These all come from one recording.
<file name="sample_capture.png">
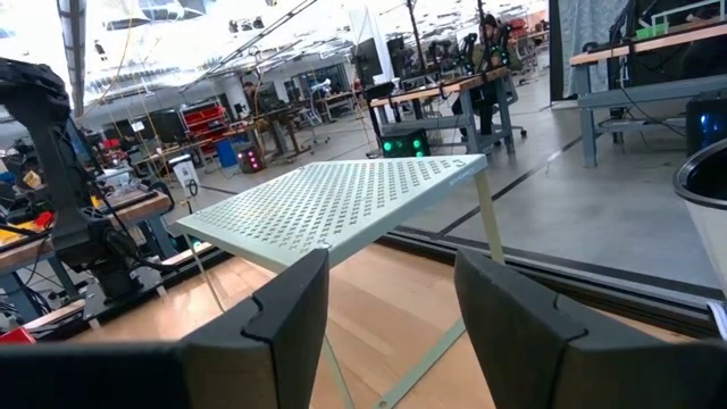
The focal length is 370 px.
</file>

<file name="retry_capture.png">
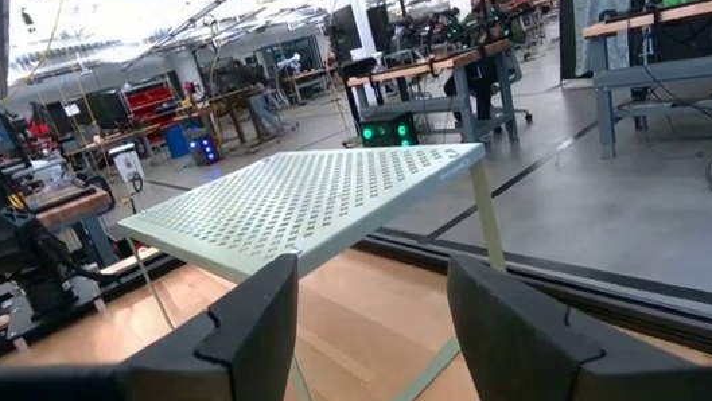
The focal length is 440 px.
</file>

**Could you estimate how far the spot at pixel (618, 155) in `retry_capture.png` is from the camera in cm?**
290.0

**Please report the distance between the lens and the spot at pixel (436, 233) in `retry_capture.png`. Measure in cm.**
243.7

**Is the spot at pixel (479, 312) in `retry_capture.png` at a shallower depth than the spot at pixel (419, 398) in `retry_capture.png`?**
Yes.

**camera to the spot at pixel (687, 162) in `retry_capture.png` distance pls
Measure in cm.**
255.2

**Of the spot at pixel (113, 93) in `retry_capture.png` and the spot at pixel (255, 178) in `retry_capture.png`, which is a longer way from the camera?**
spot at pixel (113, 93) in `retry_capture.png`

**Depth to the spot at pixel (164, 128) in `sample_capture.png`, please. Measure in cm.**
443.3

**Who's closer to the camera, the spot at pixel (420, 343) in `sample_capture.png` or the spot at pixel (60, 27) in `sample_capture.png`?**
spot at pixel (420, 343) in `sample_capture.png`

